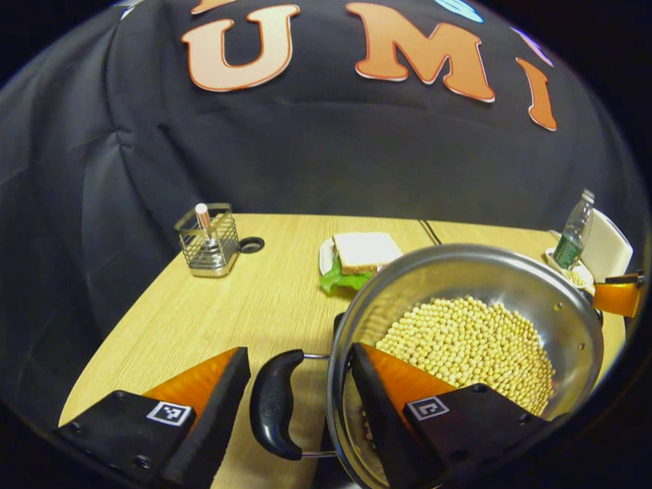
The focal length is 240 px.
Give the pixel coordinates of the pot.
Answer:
(468, 325)

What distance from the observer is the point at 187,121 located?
0.454 metres

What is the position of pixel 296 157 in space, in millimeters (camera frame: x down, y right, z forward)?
(-234, -64, 513)

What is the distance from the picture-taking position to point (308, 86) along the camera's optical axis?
397mm

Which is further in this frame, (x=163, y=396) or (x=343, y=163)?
(x=343, y=163)

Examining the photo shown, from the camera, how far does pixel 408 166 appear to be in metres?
0.502

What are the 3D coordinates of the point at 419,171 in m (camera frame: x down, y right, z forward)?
(-0.195, 0.231, 0.505)

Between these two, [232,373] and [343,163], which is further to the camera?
[343,163]

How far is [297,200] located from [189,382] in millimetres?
550

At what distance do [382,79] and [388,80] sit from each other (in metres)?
0.011

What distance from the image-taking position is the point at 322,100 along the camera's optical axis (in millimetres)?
418

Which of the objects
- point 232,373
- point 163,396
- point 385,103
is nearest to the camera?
point 163,396

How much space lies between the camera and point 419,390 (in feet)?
0.251

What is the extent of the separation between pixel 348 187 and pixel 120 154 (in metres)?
0.740

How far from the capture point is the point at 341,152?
498mm

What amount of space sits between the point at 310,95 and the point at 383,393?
0.551 meters

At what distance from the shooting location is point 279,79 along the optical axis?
0.387m

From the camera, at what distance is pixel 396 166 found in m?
0.504
